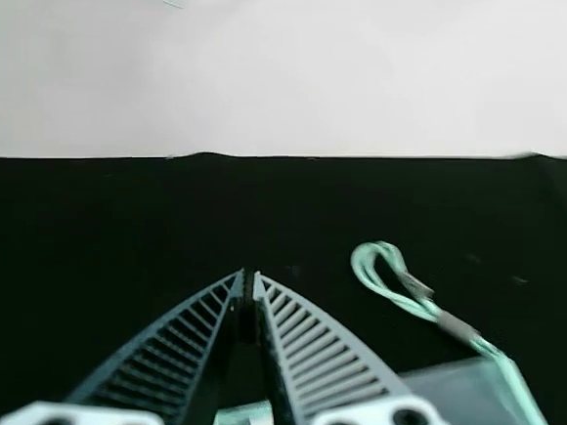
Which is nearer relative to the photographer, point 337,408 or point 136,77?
point 337,408

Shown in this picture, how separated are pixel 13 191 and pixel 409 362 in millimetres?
380

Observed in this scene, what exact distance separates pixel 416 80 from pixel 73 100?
15.01 inches

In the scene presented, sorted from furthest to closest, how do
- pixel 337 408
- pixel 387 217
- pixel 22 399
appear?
pixel 387 217 > pixel 22 399 > pixel 337 408

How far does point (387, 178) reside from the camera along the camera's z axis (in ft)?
1.476

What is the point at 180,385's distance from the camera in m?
0.089

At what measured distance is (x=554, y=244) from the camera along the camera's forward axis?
1.324 ft

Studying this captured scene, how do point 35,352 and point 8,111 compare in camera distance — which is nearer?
point 35,352

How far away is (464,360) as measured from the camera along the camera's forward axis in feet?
1.066

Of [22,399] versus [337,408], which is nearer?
[337,408]

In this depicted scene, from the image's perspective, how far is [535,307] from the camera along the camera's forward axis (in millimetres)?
358

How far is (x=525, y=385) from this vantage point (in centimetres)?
31.4

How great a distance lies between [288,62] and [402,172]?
0.168m

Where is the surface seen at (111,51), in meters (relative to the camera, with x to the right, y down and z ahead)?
(-0.178, -0.168, 0.462)

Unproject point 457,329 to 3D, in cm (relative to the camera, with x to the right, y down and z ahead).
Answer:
(13.1, 8.8, 33.8)

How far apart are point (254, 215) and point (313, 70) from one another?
184 mm

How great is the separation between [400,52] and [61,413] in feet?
1.559

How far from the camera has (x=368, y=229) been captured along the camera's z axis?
0.402 meters

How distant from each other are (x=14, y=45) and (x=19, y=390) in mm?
345

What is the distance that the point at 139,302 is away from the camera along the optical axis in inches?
13.44

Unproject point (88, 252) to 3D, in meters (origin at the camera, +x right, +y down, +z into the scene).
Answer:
(-0.164, 0.034, 0.373)

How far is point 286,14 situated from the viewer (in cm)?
43.9

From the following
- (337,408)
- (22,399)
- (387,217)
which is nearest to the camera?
(337,408)
